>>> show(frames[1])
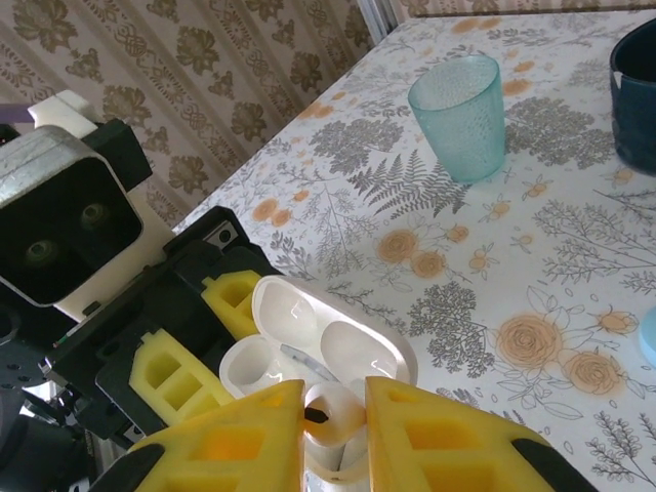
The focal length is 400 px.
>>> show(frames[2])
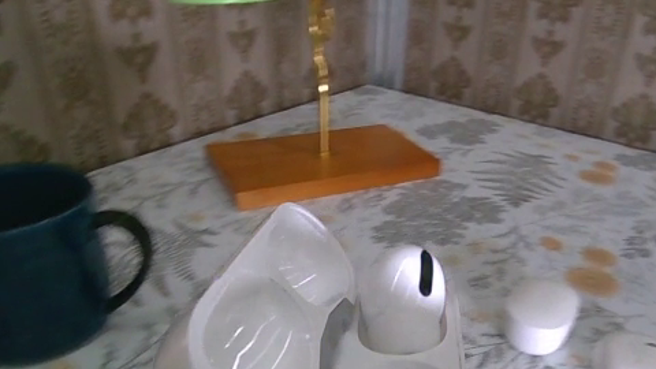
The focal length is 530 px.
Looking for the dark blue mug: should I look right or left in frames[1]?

Right.

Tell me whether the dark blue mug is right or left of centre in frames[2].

Left.

